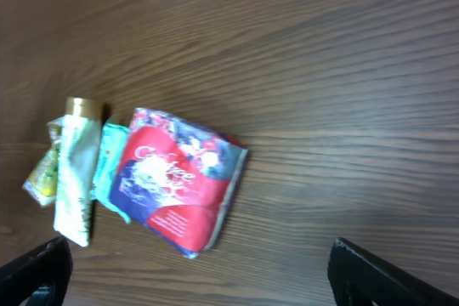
Which vertical direction in the image is the packet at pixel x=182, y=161 from the gold cap at pixel x=82, y=107? Answer up or down.

down

The gold cap at pixel x=82, y=107 is the destination. Which way should the packet be pushed: left or right?

left

